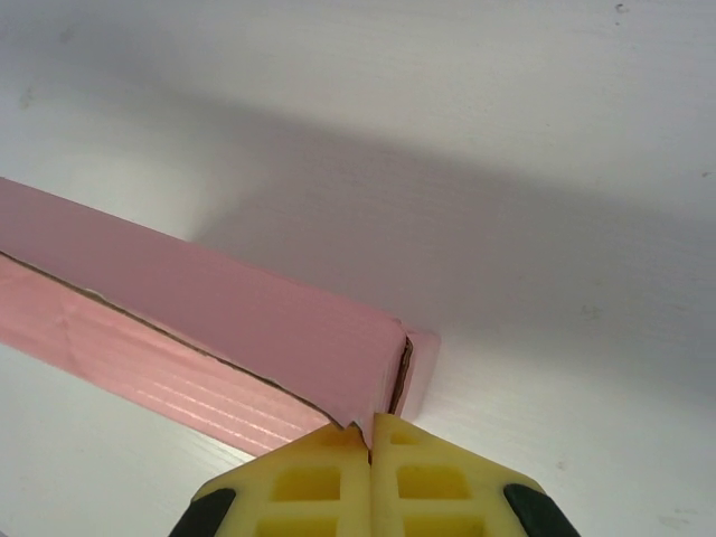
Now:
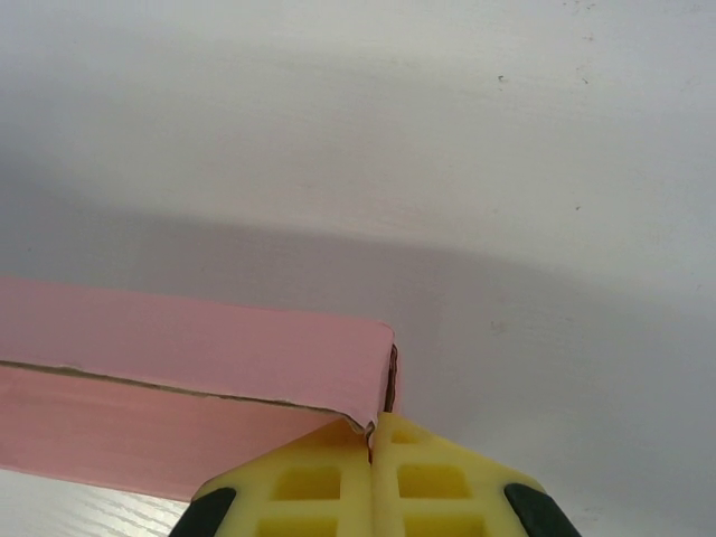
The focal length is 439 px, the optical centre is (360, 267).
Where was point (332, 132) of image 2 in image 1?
[413, 89]
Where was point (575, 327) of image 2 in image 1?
[684, 318]
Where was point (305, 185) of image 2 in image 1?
[384, 151]
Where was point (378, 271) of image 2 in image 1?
[460, 247]
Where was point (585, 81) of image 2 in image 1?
out of view
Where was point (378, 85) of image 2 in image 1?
[465, 29]
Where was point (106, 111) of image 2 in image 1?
[187, 76]
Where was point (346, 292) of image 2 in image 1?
[425, 268]
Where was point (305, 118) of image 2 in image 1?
[383, 73]
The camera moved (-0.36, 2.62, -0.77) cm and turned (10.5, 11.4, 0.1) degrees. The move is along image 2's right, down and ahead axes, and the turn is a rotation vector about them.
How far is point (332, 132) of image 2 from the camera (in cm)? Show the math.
Match in image 1: (413, 89)
Lens distortion: small
Corrected for the turn = (413, 89) rotated by (-10.5, -11.4, -0.1) degrees = (324, 178)
Disparity in y = 178 - 132 = 46 px
Pixels from centre = 178 - 267 = -89 px
Depth = (focal length × move down - pixels from centre × move ahead) / disparity = (439 × 2.62 - (-89) × (-0.77)) / 46 = (1150.18 - 68.53) / 46 = 1081.65 / 46 = 23.5 cm
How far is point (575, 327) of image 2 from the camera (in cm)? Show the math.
Match in image 1: (684, 318)
Lens distortion: small
Corrected for the turn = (684, 318) rotated by (-10.5, -11.4, -0.1) degrees = (574, 391)
Disparity in y = 391 - 327 = 64 px
Pixels from centre = 391 - 267 = 124 px
Depth = (focal length × move down - pixels from centre × move ahead) / disparity = (439 × 2.62 - 124 × (-0.77)) / 64 = (1150.18 - (-95.48)) / 64 = 1245.66 / 64 = 19.5 cm
